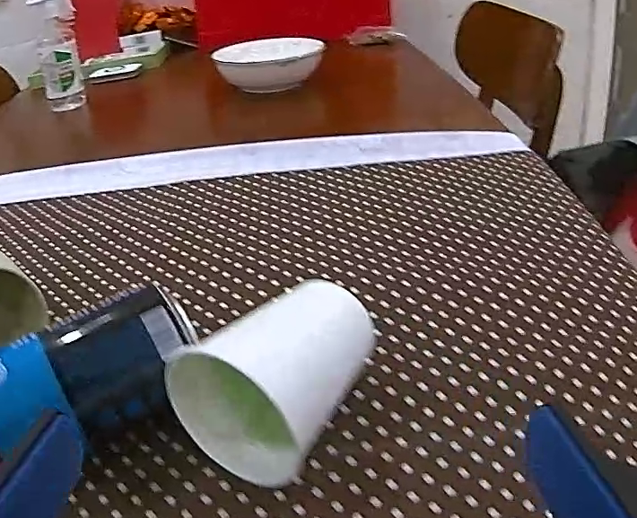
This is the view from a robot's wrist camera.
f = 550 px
What is the distance between the camera and the white bowl near (x=269, y=62), in centimeters? No need to be exact. Use a full sentence. Answer: Looking through the camera, the white bowl near (x=269, y=62) is about 73cm away.
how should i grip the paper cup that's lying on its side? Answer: gently, so it doesn't get crushed
How far into the scene is the wooden dining table near (x=211, y=105), counting from the camera, in centimeters? No need to be exact. Use a full sentence. Answer: In this image, the depth of the wooden dining table near (x=211, y=105) is roughly 74cm.
Is the distance from the camera to the surface at (x=204, y=136) smaller than the distance from the camera to the surface at (x=66, y=328)? (yes/no) Answer: no
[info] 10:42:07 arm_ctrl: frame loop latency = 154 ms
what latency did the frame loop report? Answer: 154 ms
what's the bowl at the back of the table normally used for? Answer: it's normally used for holding or serving food.
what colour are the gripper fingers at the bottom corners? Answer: the gripper fingers are blue.
How far into the scene is the white paper cup near (x=269, y=379), counting from the camera, in centimeters? No need to be exact. Use a full sentence. Answer: The camera sees the white paper cup near (x=269, y=379) at a depth of 22cm.
